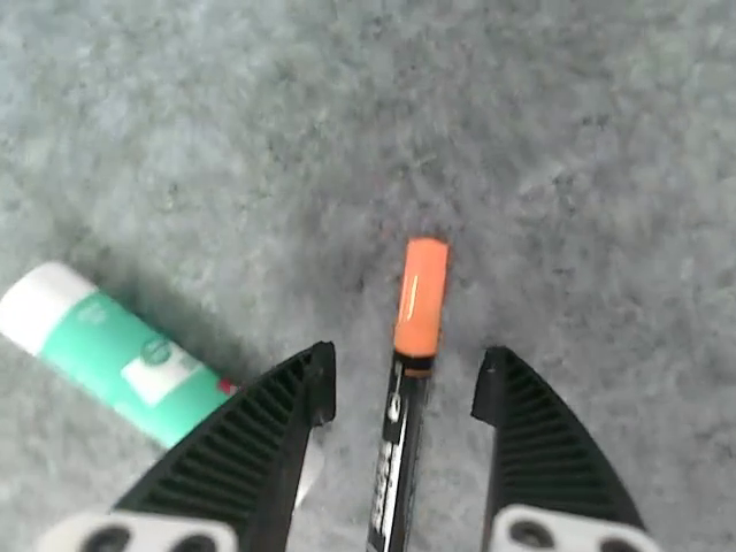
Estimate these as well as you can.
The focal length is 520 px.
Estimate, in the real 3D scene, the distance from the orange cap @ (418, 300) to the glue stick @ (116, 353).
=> 7.0 centimeters.
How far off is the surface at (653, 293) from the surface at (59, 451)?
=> 16.4 centimeters.
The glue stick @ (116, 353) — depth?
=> 12.0 centimeters.
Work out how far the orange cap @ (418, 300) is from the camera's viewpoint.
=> 12.1 centimeters.
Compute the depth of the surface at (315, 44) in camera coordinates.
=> 12.0 centimeters.
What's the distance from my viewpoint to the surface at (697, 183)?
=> 12.0 centimeters.
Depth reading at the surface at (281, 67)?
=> 12.2 centimeters.
